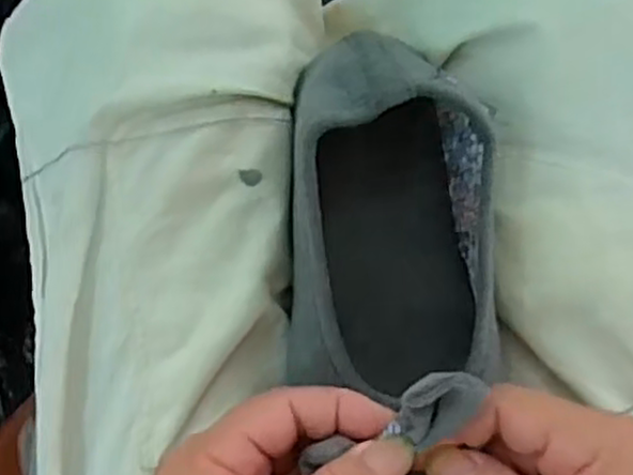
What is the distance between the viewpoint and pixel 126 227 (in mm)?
330

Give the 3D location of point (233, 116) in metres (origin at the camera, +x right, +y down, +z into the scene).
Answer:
(-0.035, -0.051, 0.336)

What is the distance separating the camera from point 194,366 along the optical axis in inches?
12.58

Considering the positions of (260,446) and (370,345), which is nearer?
(260,446)

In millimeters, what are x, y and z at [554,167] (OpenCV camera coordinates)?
(101, -30, 339)

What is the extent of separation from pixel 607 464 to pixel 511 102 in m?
0.158

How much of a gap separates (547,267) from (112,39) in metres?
0.208

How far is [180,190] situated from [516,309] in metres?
0.155

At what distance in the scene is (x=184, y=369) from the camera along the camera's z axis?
32.0 centimetres

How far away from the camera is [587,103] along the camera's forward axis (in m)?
0.336

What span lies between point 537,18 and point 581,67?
28 millimetres

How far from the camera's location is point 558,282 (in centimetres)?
33.7

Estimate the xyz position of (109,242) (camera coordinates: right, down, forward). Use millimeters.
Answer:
(-87, 2, 330)

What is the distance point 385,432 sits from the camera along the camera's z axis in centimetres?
28.2

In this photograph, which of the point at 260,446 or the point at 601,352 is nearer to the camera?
the point at 260,446

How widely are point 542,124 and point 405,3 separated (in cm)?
9.4

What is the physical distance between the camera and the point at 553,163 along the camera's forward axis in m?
0.339

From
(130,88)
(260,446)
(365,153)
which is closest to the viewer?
(260,446)

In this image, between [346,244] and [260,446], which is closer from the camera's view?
[260,446]

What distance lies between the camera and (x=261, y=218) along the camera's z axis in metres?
0.334

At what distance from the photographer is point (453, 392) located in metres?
0.269

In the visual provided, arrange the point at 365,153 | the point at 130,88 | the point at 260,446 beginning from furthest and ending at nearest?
the point at 365,153
the point at 130,88
the point at 260,446

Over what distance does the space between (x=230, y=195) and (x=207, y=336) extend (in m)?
0.060
